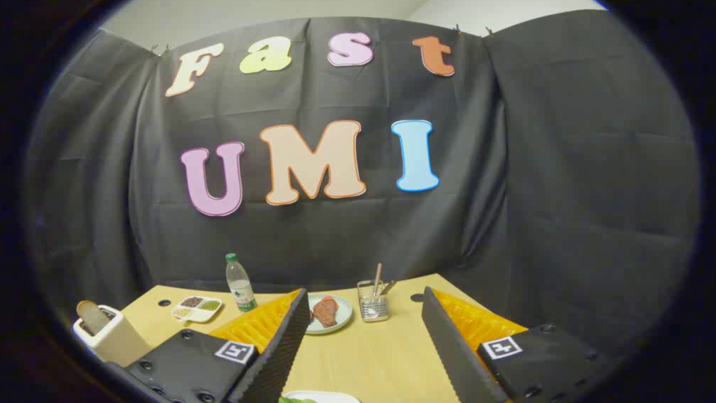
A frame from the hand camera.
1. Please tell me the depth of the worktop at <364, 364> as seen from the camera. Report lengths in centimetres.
37.2 centimetres, roughly.
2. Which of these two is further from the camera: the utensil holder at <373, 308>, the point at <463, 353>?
That would be the utensil holder at <373, 308>.
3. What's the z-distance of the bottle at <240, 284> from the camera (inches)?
It's 21.4 inches away.
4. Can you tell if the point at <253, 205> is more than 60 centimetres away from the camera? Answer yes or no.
Yes.
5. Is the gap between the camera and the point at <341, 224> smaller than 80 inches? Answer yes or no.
Yes.
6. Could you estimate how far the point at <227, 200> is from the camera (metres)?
Maybe 0.827 metres.
